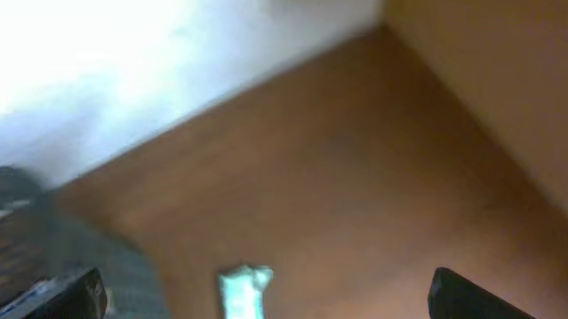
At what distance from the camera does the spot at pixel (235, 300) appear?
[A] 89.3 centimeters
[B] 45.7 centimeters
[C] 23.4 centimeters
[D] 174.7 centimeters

[B] 45.7 centimeters

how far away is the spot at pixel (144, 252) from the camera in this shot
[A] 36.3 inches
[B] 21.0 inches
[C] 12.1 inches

[B] 21.0 inches

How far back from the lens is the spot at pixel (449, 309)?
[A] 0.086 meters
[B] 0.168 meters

[A] 0.086 meters

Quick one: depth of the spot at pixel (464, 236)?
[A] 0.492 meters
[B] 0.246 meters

[A] 0.492 meters

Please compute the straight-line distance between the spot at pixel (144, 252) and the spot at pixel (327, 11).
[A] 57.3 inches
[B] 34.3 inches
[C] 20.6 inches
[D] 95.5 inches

[C] 20.6 inches

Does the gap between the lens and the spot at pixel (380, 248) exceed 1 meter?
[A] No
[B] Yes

[A] No

